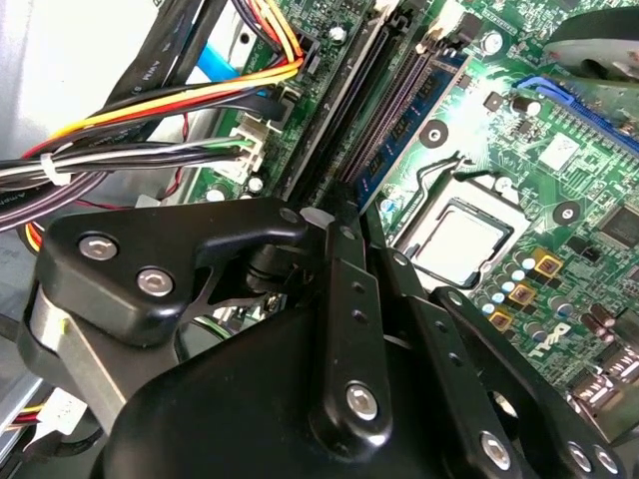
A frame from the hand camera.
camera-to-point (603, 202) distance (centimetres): 17.9
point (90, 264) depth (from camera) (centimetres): 7.0
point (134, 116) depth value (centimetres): 11.1
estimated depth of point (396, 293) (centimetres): 11.3
